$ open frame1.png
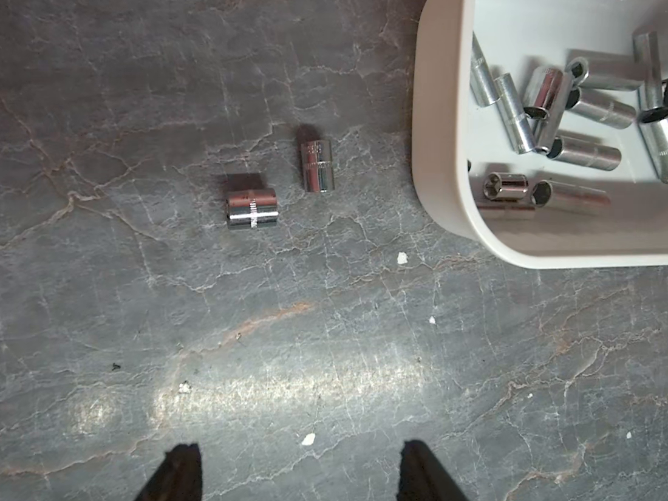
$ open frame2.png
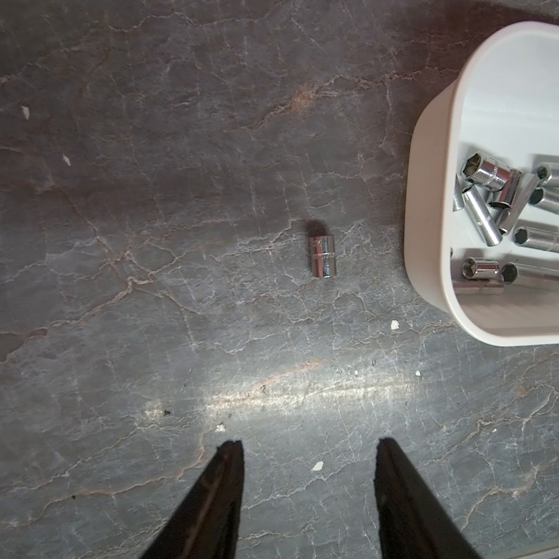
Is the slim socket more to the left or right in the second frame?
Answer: Right
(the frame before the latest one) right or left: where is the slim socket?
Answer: Right
